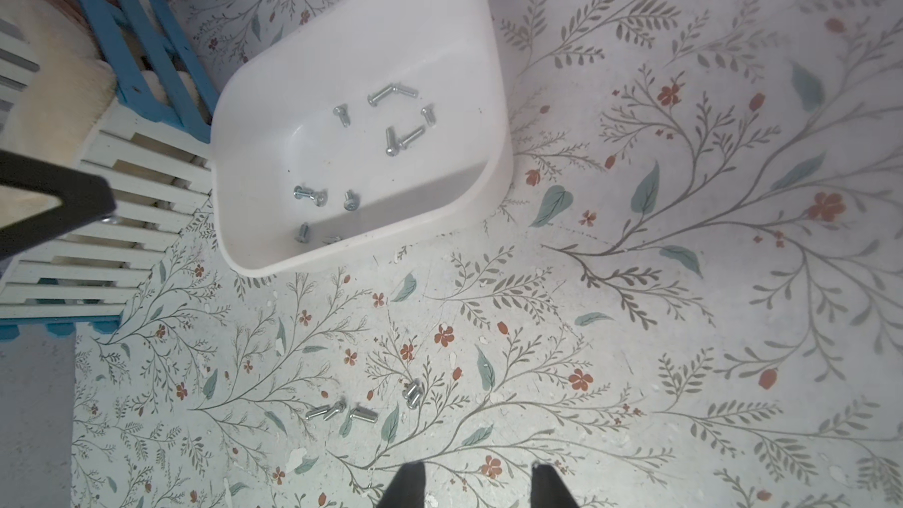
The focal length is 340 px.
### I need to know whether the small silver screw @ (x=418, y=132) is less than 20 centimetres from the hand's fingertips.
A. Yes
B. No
B. No

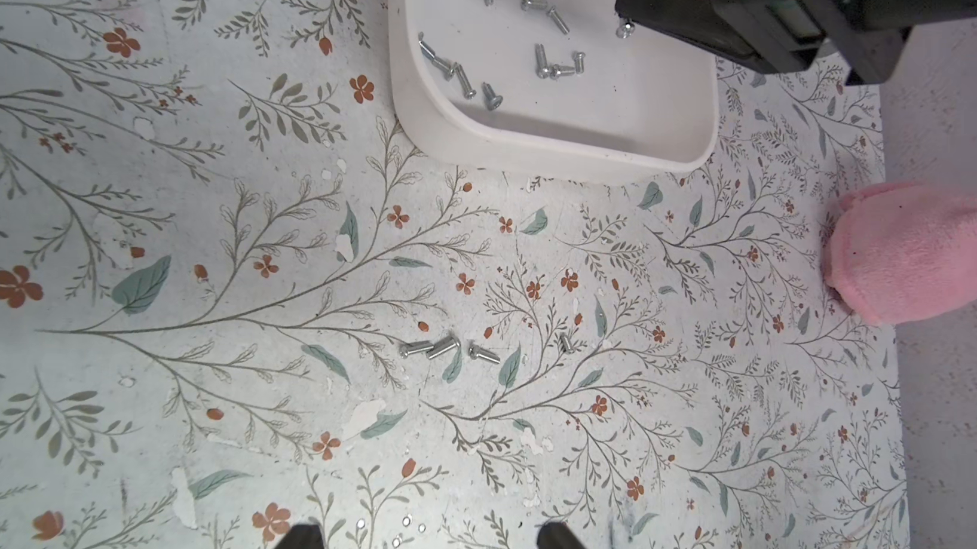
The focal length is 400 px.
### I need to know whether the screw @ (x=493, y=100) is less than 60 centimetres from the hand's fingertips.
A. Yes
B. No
A. Yes

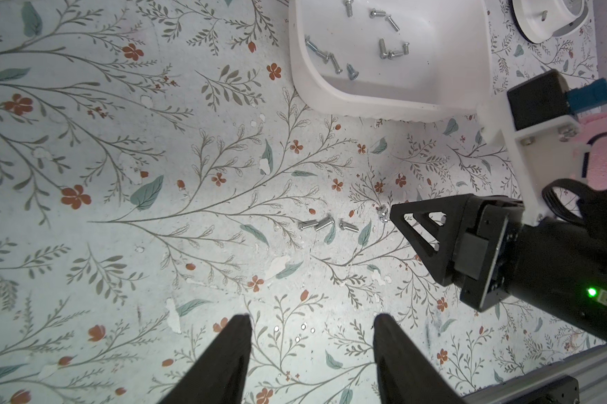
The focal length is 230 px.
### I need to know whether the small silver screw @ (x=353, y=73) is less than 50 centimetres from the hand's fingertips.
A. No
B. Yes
B. Yes

